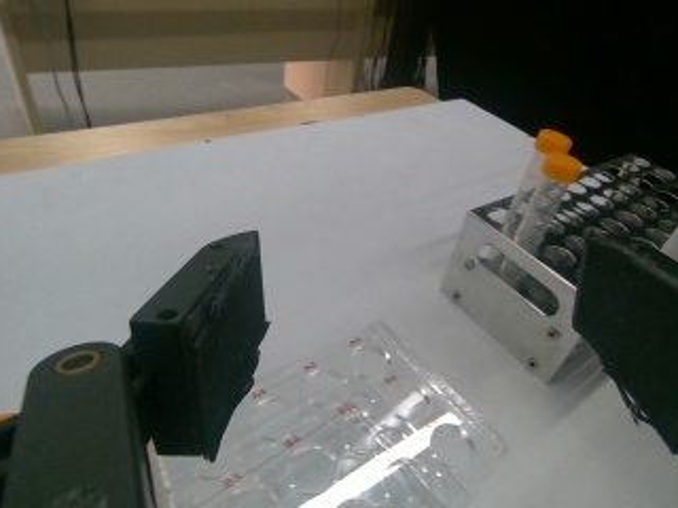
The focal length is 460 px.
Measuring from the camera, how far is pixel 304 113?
599 mm

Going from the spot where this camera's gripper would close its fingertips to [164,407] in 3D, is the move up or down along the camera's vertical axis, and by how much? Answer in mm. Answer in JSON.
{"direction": "down", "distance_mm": 18}

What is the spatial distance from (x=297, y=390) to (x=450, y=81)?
151.9 centimetres

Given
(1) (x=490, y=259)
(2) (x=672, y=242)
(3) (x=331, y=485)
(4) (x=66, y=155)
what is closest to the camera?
(3) (x=331, y=485)

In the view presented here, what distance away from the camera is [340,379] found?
18.9 cm

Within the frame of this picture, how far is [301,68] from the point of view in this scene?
215.4 centimetres

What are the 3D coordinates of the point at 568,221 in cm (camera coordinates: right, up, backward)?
(15.6, 2.2, -30.1)

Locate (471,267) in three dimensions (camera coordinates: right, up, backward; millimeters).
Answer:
(91, -9, -309)

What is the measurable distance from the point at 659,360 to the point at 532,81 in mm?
1341

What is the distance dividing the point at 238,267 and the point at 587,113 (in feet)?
4.141

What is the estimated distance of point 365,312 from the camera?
12.41 inches

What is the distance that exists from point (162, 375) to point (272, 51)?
1.744 metres

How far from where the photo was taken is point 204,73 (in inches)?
92.77

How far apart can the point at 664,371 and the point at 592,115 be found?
123.3cm

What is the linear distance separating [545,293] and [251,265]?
0.231m

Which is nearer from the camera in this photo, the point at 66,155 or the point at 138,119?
the point at 66,155

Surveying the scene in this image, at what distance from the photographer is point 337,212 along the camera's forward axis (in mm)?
402

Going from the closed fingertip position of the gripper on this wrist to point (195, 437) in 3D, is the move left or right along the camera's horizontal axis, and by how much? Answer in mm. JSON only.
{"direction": "left", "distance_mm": 41}

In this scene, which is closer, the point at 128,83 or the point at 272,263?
the point at 272,263

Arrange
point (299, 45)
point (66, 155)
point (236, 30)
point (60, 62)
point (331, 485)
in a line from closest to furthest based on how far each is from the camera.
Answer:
point (331, 485) < point (66, 155) < point (60, 62) < point (236, 30) < point (299, 45)

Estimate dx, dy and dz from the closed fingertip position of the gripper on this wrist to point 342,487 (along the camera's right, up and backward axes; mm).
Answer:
(-17, -74, -46)

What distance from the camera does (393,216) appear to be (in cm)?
41.0

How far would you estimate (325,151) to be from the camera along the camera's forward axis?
0.487m

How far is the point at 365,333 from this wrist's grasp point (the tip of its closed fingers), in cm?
10.1

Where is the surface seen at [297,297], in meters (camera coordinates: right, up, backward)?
(-0.028, -0.030, -0.318)

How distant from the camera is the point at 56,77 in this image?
139.7 centimetres

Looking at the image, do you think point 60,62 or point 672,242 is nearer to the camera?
point 672,242
